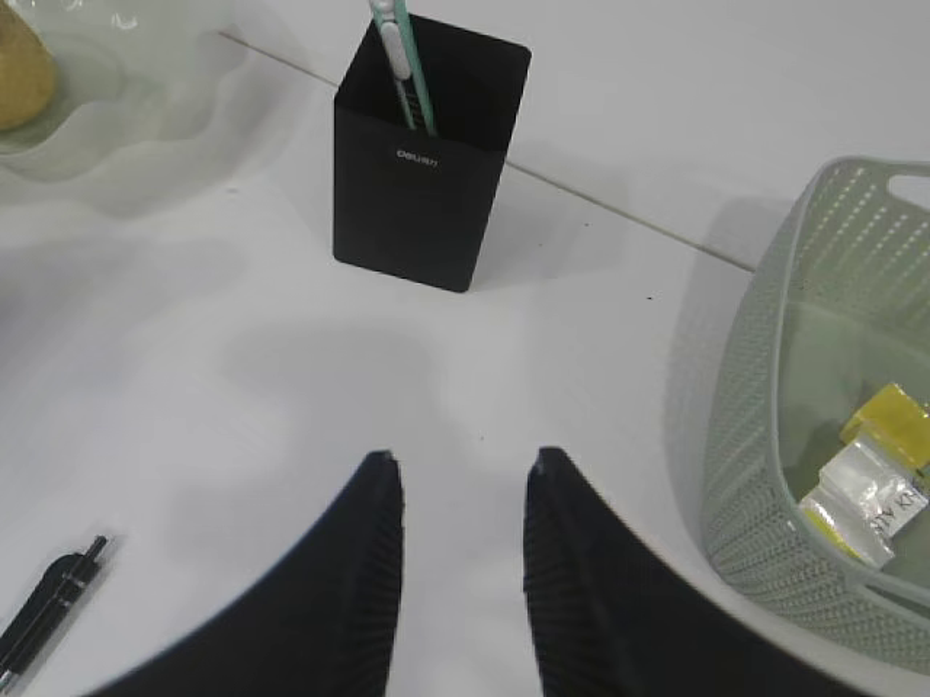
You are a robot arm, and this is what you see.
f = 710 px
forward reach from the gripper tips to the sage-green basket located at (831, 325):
25 cm.
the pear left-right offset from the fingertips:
22 cm to the left.
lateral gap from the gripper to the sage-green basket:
21 cm to the right.
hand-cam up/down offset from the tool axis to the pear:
4 cm up.
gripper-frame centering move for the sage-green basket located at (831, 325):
21 cm to the right and 9 cm down.
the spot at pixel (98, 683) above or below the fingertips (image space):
Below.
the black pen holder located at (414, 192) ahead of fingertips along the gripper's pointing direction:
22 cm.
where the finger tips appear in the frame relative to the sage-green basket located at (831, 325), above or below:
Below.
